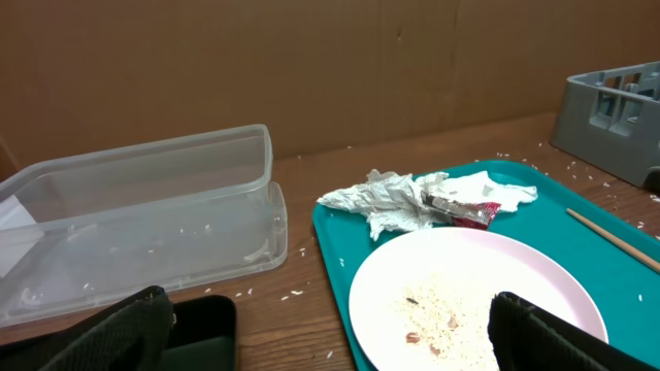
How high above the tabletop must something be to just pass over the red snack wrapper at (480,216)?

1.7in

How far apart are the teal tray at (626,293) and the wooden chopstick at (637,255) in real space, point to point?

2.2in

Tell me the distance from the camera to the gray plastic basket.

17.4in

